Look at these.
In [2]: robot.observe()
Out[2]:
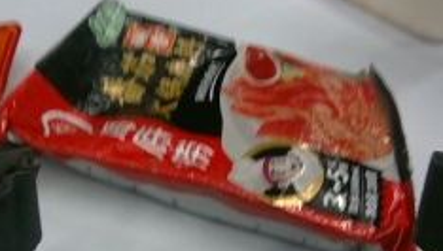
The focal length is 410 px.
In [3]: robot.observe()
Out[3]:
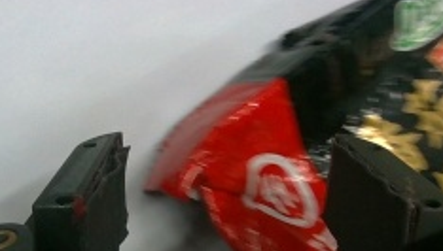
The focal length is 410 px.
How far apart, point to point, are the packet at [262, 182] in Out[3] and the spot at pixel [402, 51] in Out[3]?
77 millimetres

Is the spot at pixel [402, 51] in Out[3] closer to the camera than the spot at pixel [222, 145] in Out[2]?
yes

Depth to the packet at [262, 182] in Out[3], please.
126 millimetres

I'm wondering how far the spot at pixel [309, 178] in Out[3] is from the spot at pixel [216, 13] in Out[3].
92 millimetres

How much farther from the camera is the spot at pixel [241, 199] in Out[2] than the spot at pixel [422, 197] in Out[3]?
100 millimetres

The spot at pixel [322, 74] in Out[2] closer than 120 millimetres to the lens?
no

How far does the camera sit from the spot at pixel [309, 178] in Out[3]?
120 millimetres

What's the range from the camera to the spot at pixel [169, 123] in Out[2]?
216 millimetres

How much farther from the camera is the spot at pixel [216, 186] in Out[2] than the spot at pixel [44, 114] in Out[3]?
31 millimetres

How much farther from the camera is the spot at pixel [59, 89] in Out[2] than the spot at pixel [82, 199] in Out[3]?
144 millimetres

